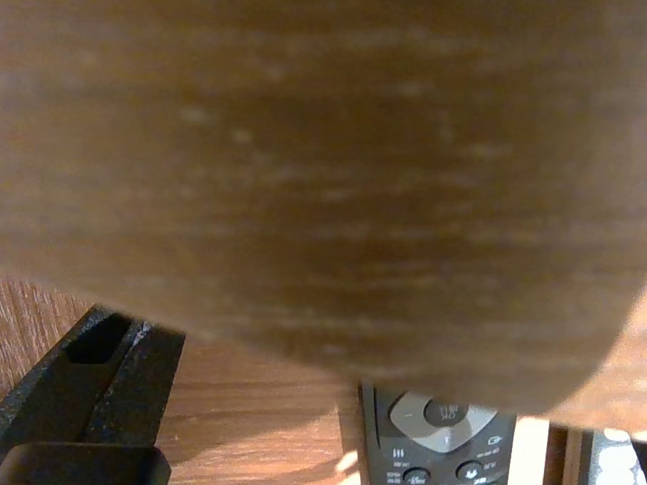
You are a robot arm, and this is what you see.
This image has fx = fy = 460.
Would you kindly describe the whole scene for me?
A large, blurry brown object with faint horizontal streaks fills most of the upper part of the view. Below it, a dark remote control with a pale ring of buttons lies on a sunlit wooden surface, with part of another device at the right edge. A black gripper part reaches in from the lower left.
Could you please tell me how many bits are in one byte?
Eight bits
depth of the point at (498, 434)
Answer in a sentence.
Looking through the camera, the point at (498, 434) is about 0.136 m away.
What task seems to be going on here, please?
A gripper seems to be handling or approaching a brown object above a wooden surface, though the exact task isn't clear.
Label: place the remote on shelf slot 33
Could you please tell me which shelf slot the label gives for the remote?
Slot 33
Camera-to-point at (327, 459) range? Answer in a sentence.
The z-distance from the camera to the point at (327, 459) is 0.163 m.
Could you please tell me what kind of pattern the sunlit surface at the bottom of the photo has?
Wood grain
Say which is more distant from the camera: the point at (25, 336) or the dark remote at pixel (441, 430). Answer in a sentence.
Between the point at (25, 336) and the dark remote at pixel (441, 430), the one lying at greater depth is the dark remote at pixel (441, 430).
